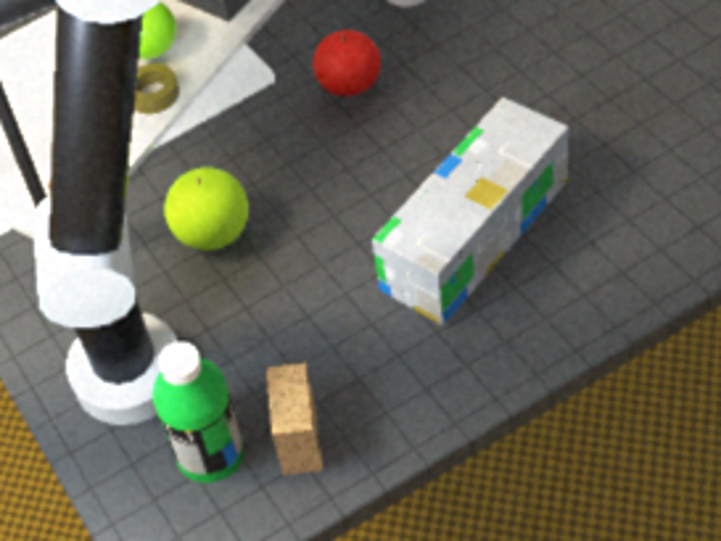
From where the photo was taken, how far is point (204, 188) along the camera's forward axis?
133.8 centimetres

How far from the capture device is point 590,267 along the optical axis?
133.8cm

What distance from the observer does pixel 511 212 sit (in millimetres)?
1321

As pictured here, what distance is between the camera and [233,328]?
1331 mm

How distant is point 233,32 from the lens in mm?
1542

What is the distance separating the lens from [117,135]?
1026 mm

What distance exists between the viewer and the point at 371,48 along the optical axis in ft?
4.766

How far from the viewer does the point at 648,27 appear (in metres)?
1.503

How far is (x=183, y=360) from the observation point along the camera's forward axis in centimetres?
114.2
